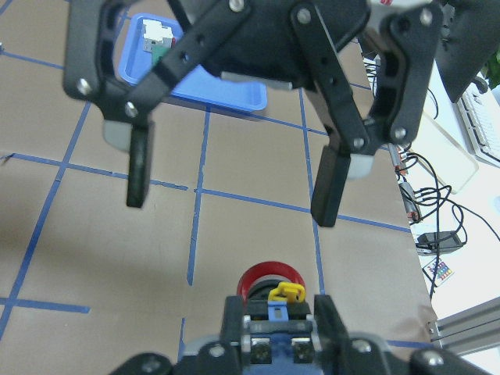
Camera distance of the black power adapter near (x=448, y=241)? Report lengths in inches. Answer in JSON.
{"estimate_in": 35.0}
